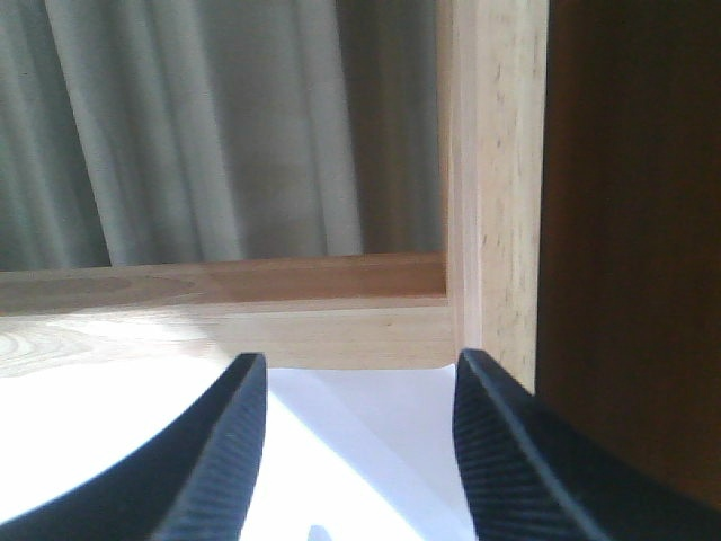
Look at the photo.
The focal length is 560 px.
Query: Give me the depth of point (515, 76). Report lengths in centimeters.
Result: 15.2
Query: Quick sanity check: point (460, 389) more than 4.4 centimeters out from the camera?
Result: yep
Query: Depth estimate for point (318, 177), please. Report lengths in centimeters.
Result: 60.3
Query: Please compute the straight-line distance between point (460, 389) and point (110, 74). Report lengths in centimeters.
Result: 56.8
